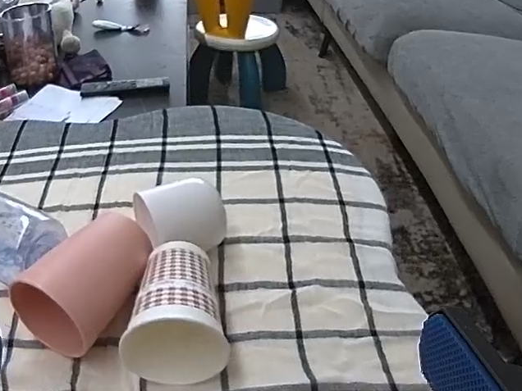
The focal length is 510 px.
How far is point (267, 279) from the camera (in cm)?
41.3
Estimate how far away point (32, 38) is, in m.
0.872
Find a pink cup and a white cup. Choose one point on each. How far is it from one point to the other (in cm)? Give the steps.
Pink cup: at (68, 297), depth ≈ 32.2 cm
White cup: at (172, 342), depth ≈ 31.8 cm
Offset across the image ≈ 7.5 cm
Depth offset = 32.2 − 31.8 = 0.4 cm
Straight-line distance = √(offset across the image² + depth offset²) = √(7.5² + 0.4²) = 7.5 cm
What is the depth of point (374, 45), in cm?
123.2
